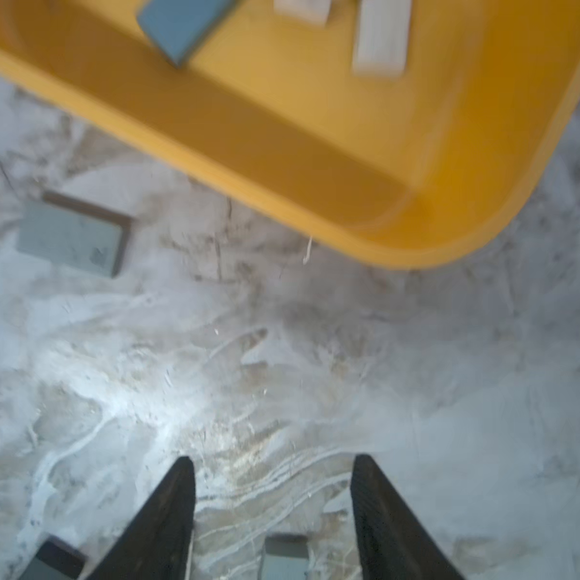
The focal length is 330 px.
> need to line the fingers up with the blue-grey eraser @ [177, 22], which way, left or right?
left
> Estimate how much forward motion is left before the fingertips come level with the blue-grey eraser @ [177, 22]. Answer in mm. Number only.
113
> From the wrist camera's point of view, how high or low is the blue-grey eraser @ [177, 22] relative to the gripper's aim (mm)? Number only. Count down as positive.
-121
